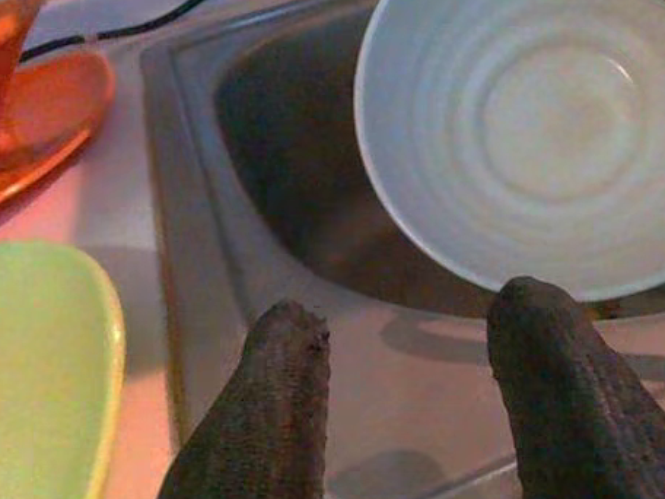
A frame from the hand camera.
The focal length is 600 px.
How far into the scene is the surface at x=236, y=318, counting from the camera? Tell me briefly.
In camera coordinates, the surface at x=236, y=318 has a depth of 0.178 m.

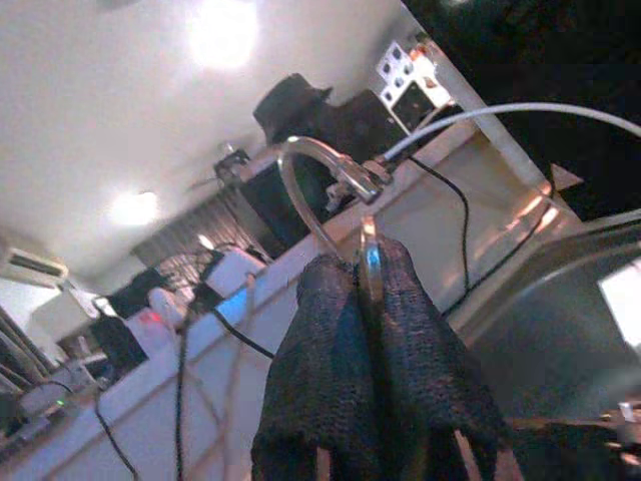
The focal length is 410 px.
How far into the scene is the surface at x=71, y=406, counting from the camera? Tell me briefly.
In camera coordinates, the surface at x=71, y=406 has a depth of 0.458 m.

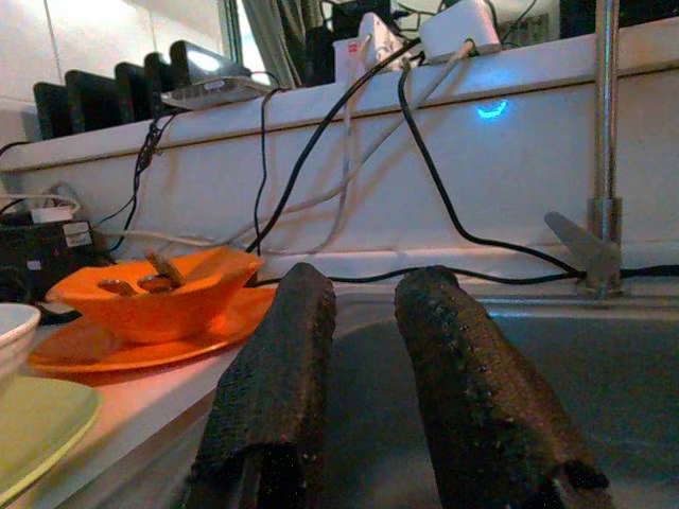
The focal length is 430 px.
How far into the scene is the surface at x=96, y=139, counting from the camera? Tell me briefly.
In camera coordinates, the surface at x=96, y=139 has a depth of 0.645 m.

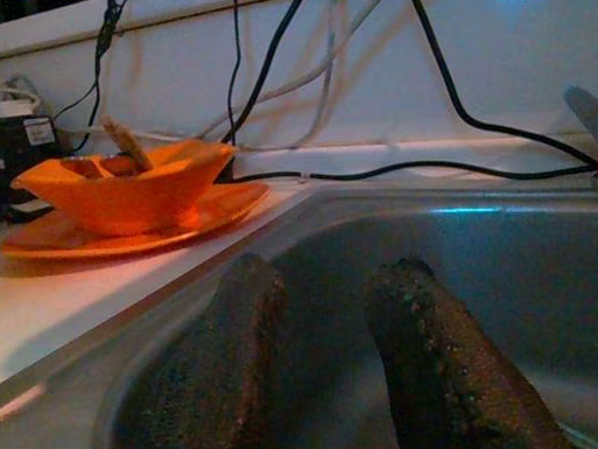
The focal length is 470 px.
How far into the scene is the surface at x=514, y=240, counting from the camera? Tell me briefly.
In camera coordinates, the surface at x=514, y=240 has a depth of 0.384 m.

